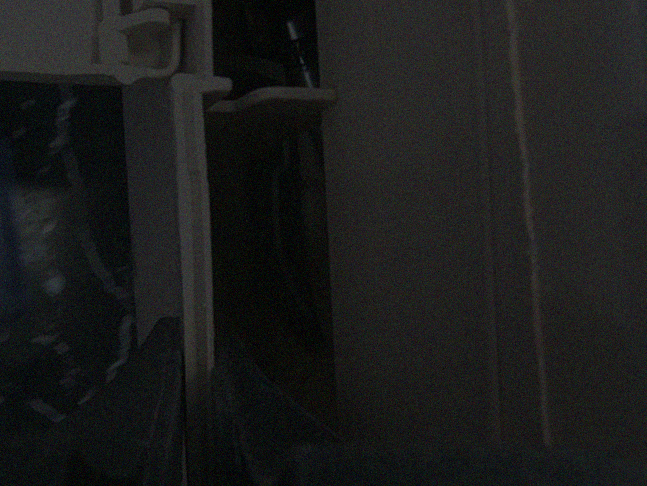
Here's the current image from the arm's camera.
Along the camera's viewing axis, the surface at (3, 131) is 0.190 meters out.
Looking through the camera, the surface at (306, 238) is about 0.208 meters away.
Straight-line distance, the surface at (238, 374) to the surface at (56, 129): 0.138 meters.
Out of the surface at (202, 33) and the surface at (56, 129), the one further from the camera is the surface at (56, 129).
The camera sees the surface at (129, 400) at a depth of 0.088 meters.
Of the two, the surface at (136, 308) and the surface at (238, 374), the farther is the surface at (136, 308).
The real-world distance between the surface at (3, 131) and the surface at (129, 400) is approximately 0.142 meters.
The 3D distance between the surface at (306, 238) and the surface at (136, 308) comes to 0.062 meters.
